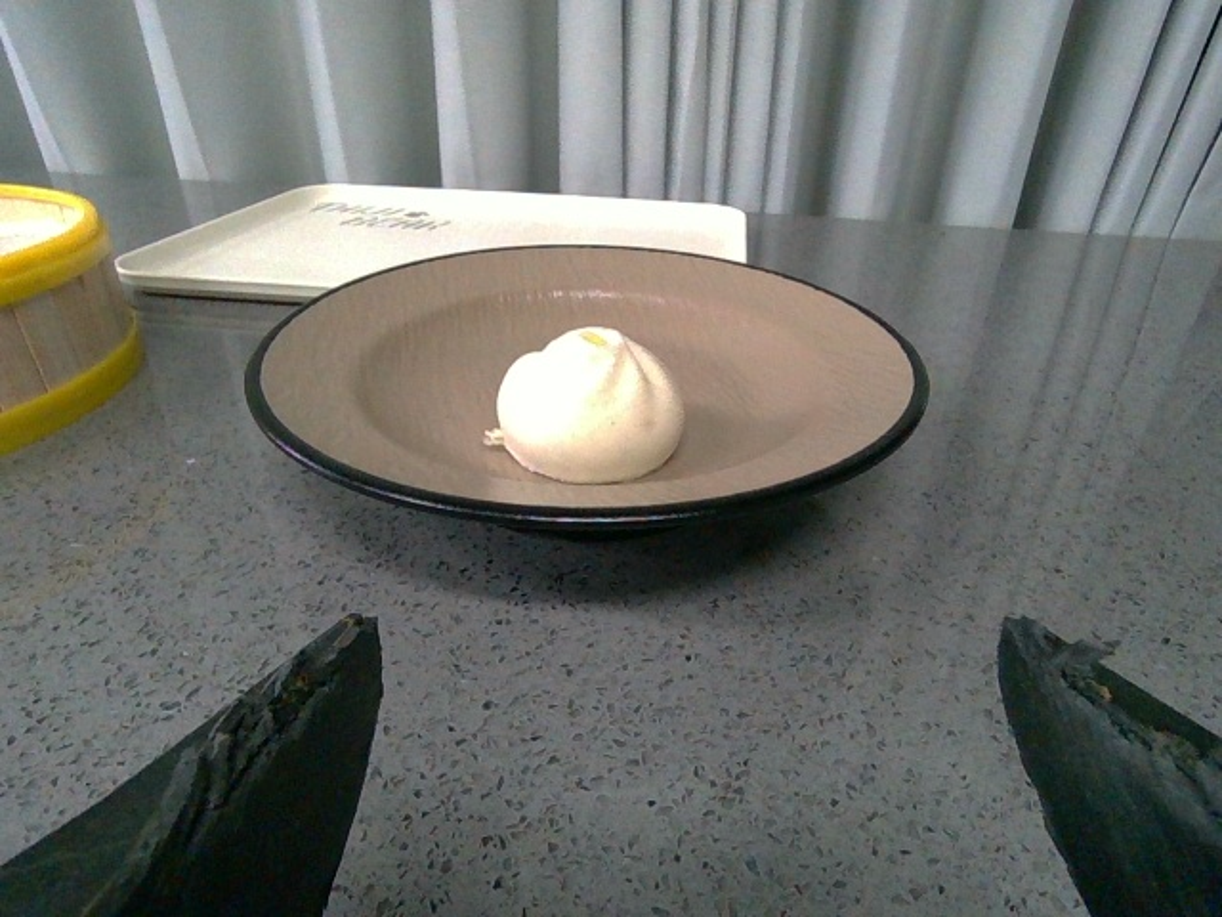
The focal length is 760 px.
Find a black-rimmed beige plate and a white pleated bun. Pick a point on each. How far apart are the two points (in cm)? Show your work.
Black-rimmed beige plate: pixel (802, 365), depth ≈ 27.9 cm
White pleated bun: pixel (589, 402), depth ≈ 21.3 cm
Offset in the image plane ≈ 7.9 cm
Depth offset = 27.9 - 21.3 = 6.6 cm
Distance = √(offset in the image plane² + depth offset²) = √(7.9² + 6.6²) = 10.3 cm
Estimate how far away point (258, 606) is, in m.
0.214
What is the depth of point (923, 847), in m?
0.155
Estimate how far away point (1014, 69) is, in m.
0.587
